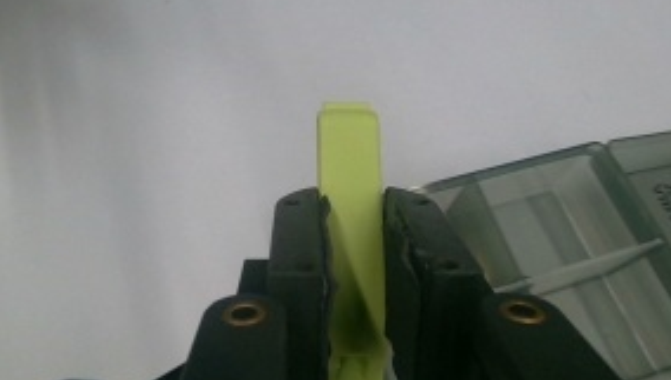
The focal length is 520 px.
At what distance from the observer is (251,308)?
0.066m

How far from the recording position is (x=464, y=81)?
29.4cm

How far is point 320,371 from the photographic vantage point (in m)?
0.072

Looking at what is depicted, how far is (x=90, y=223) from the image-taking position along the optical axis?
0.746ft

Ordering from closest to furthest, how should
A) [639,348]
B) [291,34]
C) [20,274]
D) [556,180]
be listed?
[20,274], [639,348], [556,180], [291,34]

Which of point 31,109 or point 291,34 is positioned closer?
point 31,109

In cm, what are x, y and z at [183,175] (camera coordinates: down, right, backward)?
(-0.7, -7.4, -24.5)

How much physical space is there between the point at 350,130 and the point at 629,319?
0.683 ft

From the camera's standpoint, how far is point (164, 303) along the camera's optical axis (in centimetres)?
21.6

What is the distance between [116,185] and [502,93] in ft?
0.692

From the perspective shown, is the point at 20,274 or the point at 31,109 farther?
the point at 31,109

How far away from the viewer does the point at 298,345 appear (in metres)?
0.071

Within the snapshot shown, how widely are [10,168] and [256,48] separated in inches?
5.50

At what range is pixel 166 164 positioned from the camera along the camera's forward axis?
0.808 ft

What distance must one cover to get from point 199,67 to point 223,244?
104mm

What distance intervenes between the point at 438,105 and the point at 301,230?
21.8 cm

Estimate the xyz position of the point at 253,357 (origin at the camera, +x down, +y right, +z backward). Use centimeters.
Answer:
(1.9, -0.9, -5.7)

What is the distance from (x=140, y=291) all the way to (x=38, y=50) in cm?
14.9

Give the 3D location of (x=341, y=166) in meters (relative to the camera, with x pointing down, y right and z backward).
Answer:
(-0.004, 0.001, -0.093)

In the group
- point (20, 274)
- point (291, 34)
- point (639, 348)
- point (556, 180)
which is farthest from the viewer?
point (291, 34)

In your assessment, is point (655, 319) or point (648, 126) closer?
point (655, 319)

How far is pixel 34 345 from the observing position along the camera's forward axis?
20.1cm

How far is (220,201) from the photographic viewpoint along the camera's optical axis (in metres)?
0.241
